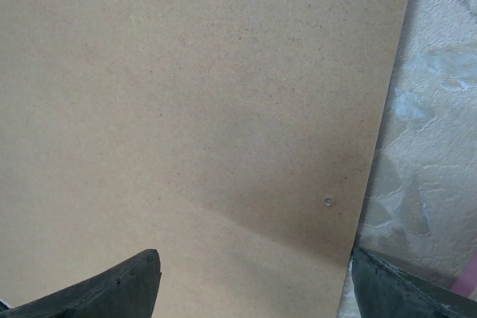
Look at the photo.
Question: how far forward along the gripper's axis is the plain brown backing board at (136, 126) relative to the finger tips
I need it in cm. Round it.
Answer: roughly 7 cm

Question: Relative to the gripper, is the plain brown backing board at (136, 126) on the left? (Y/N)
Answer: Y

